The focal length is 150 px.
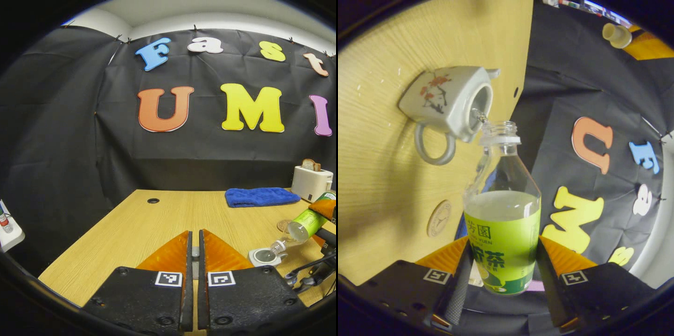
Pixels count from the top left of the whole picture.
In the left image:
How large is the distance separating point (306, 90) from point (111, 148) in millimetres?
1229

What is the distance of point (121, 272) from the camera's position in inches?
2.63

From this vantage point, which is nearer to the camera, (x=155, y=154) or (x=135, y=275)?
(x=135, y=275)

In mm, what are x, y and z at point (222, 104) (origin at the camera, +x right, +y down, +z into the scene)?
(258, -368, 646)

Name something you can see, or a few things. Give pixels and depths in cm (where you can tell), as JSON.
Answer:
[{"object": "folded blue towel", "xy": [259, 197], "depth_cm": 51.6}, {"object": "wooden table", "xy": [157, 224], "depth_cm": 43.6}, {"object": "green-labelled water bottle", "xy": [306, 223]}, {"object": "white teapot", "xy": [264, 256], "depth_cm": 18.1}, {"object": "round brown coaster", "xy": [284, 225]}, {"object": "white toaster", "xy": [312, 183], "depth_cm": 39.7}]

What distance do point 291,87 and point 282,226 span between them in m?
0.84

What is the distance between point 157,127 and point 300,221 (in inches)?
28.36

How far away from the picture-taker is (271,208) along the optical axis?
455 millimetres

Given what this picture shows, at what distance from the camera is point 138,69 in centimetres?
74.8

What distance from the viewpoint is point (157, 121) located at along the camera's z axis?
2.405 ft

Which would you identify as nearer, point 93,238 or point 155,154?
point 93,238

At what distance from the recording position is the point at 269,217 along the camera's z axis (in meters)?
0.40

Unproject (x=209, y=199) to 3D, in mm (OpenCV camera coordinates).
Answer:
(177, 155, 611)

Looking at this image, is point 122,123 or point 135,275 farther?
point 122,123

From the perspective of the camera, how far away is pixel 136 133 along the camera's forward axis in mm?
758

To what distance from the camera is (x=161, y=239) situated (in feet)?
1.16

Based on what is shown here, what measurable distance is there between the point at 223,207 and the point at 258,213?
0.457 ft

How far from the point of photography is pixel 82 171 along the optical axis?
70.0cm
